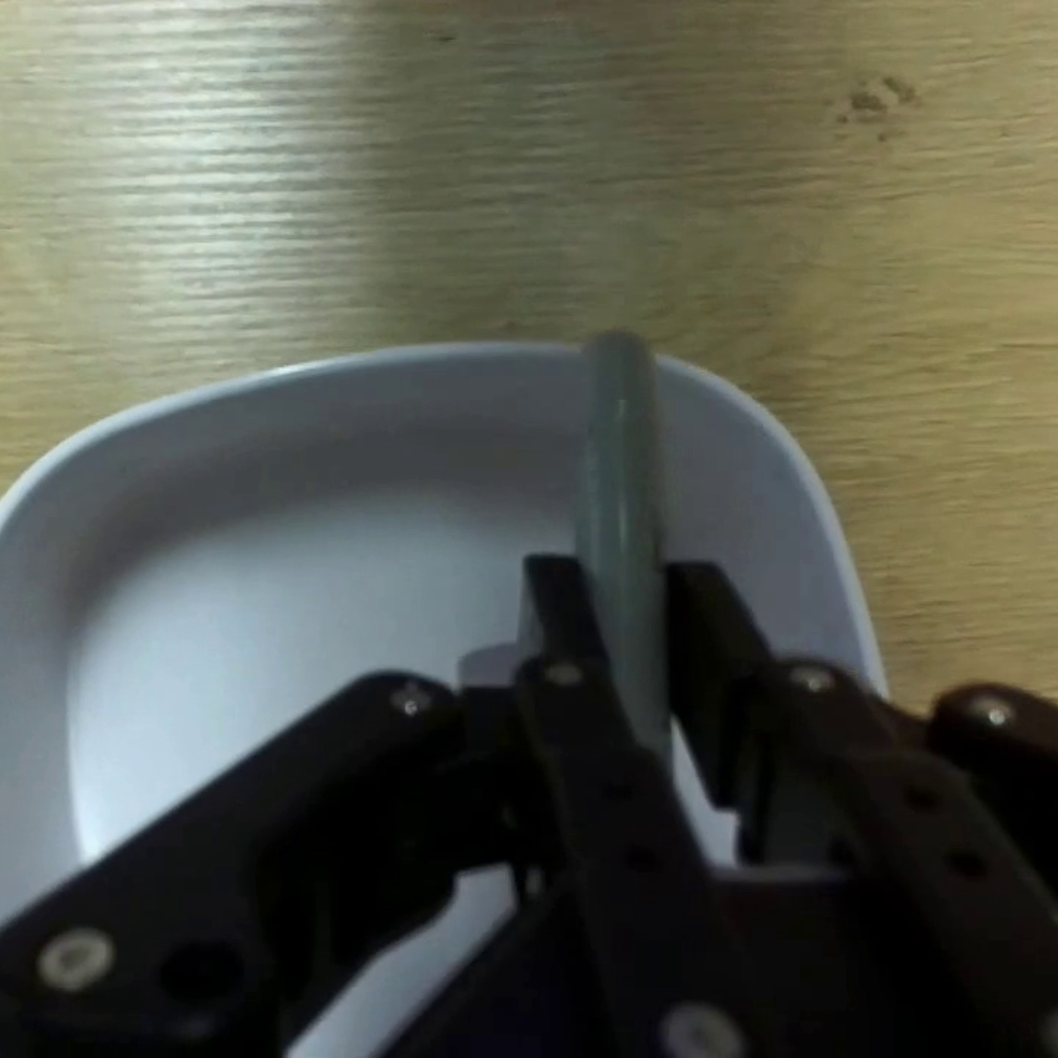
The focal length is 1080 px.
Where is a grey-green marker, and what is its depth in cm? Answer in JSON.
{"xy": [622, 470], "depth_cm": 16.8}
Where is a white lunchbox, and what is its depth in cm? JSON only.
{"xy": [282, 631], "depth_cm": 26.0}
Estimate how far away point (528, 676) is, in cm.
12.8
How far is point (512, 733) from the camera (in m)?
0.123
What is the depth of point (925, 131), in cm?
27.8
